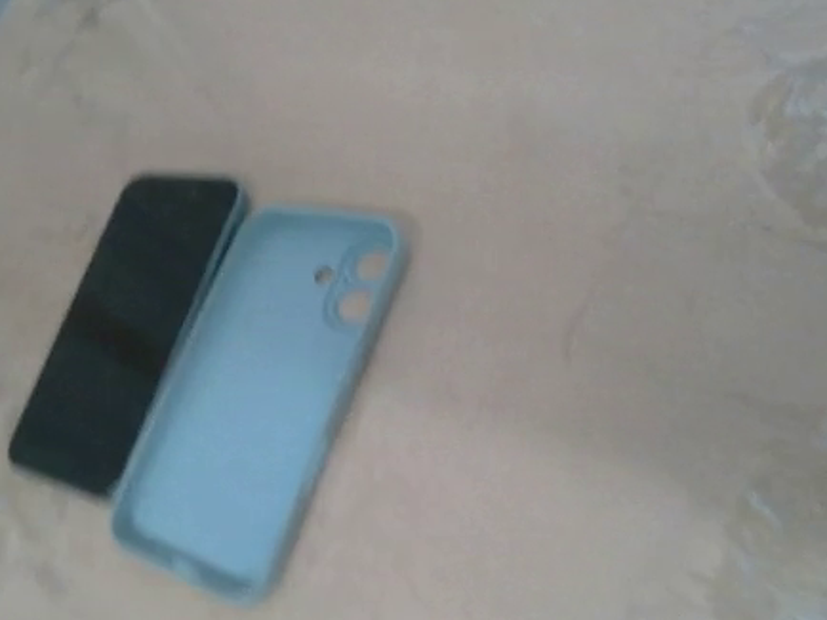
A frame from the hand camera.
What's the distance from my viewpoint to the black phone?
12.6 inches
How long is the black phone, measured along its longest visible side?
5.7 inches
